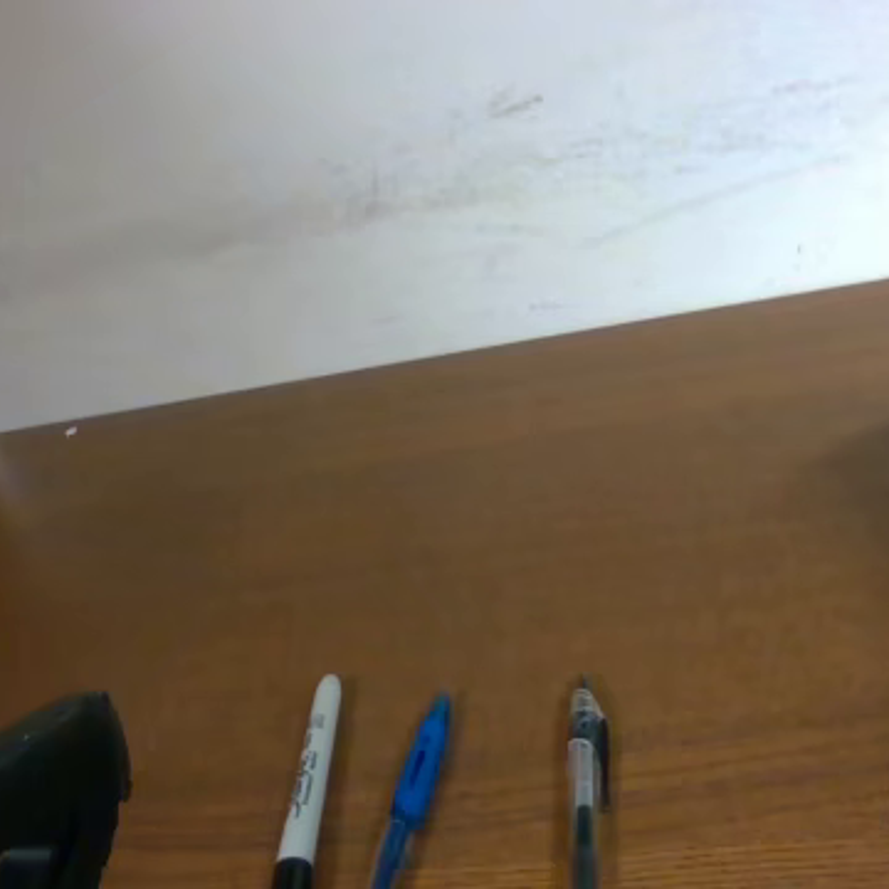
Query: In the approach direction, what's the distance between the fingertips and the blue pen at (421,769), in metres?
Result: Looks like 0.135 metres.
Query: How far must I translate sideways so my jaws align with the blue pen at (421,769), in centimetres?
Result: 3.7 centimetres to the left, approximately.
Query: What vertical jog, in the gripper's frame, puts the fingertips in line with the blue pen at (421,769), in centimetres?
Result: It's 15.7 centimetres down in the gripper's frame.
